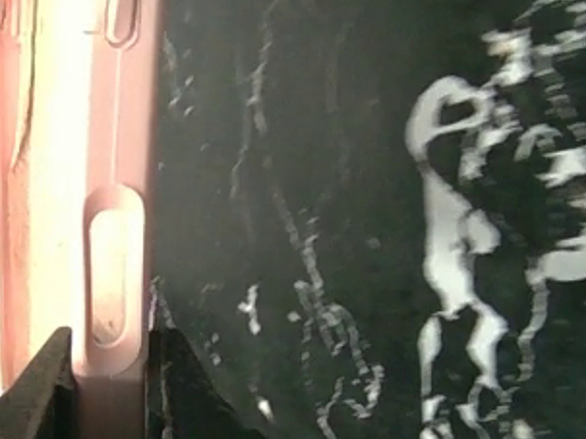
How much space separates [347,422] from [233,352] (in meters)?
0.051

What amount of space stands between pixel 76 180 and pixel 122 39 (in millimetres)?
20

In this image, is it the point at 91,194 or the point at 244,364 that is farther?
the point at 244,364

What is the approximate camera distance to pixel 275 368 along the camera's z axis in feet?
0.820

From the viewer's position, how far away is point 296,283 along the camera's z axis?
0.227 m

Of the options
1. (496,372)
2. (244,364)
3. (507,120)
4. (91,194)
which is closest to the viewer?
(91,194)

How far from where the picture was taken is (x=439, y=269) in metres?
0.186

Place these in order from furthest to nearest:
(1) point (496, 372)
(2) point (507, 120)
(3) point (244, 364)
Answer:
(3) point (244, 364), (1) point (496, 372), (2) point (507, 120)

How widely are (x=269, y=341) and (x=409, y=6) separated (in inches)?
4.47

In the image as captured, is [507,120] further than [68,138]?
Yes

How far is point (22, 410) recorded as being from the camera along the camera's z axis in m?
0.097

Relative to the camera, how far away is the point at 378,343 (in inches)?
8.24

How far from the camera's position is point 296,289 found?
0.747ft

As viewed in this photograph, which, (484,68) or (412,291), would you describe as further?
(412,291)

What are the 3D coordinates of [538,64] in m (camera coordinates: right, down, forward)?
(0.041, -0.026, 0.153)

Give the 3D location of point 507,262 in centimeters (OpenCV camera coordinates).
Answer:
(4.1, 0.8, 17.1)

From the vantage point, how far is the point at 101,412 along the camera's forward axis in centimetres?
11.5

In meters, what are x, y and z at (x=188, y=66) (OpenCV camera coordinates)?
(-0.030, -0.043, 0.235)

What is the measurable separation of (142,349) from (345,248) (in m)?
0.098

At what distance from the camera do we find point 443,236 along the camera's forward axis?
18.2 cm

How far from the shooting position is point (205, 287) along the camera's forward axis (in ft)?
0.873

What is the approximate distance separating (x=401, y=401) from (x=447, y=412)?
0.58 inches

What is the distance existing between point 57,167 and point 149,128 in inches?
0.65
